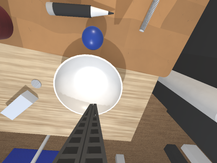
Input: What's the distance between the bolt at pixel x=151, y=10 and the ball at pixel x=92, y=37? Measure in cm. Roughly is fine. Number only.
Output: 12
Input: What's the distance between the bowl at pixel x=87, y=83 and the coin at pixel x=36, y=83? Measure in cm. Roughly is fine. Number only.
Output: 13
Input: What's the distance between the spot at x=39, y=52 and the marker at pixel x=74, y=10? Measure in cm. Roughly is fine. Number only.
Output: 11
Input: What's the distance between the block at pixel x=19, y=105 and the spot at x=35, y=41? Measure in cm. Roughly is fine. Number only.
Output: 16
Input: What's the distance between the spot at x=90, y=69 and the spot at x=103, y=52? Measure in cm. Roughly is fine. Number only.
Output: 5
